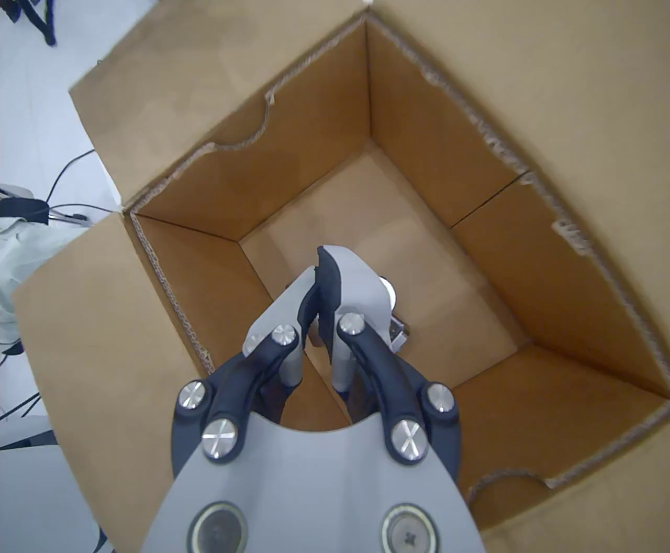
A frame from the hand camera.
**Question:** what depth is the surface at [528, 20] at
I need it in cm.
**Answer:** 11.7 cm

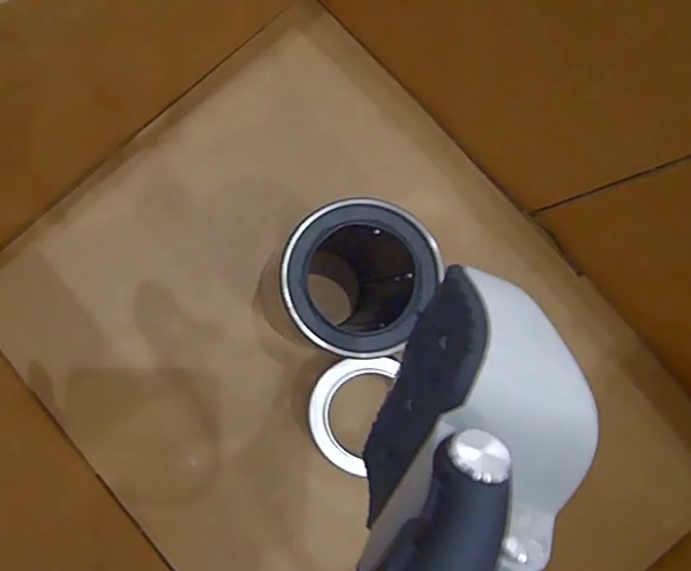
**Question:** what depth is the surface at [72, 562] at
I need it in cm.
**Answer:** 15.9 cm

